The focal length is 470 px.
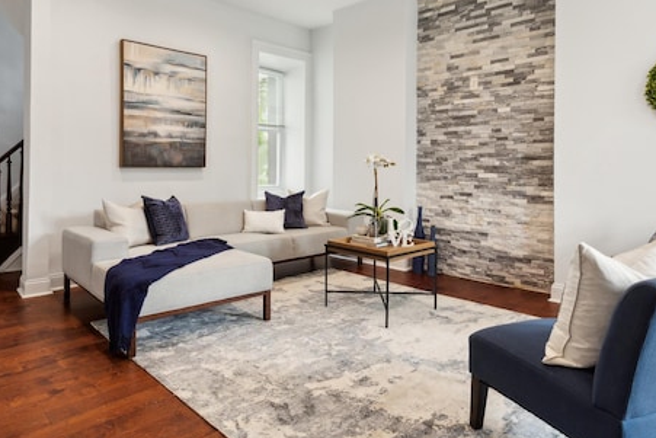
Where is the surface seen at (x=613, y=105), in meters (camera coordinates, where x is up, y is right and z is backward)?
(0.87, 2.14, -3.66)

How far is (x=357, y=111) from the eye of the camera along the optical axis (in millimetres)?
5375

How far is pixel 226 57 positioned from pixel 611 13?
368cm

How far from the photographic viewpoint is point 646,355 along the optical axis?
1365 mm

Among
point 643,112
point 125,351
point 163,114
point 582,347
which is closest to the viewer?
point 582,347

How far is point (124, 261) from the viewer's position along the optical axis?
3.13 metres

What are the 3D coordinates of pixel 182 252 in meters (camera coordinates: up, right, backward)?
(-0.24, -1.07, -3.42)

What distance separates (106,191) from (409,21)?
3.53 metres

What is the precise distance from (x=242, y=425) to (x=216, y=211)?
2.83 metres

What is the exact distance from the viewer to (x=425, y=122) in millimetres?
5051

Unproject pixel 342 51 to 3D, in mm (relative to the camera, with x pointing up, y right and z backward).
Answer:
(1983, 164, -5467)

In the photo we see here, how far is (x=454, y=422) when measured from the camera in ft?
6.99

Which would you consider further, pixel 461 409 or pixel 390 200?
pixel 390 200

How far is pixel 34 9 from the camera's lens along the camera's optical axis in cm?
361

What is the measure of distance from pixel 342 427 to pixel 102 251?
2081mm

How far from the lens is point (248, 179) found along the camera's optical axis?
5571mm

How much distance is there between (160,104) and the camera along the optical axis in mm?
4618

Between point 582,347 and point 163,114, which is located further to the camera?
point 163,114

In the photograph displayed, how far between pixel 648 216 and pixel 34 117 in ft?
15.7

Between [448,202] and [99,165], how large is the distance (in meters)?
3.47

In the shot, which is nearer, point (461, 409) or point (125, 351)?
point (461, 409)

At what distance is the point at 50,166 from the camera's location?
386 cm

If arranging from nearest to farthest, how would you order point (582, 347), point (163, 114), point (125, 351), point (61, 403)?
point (582, 347)
point (61, 403)
point (125, 351)
point (163, 114)
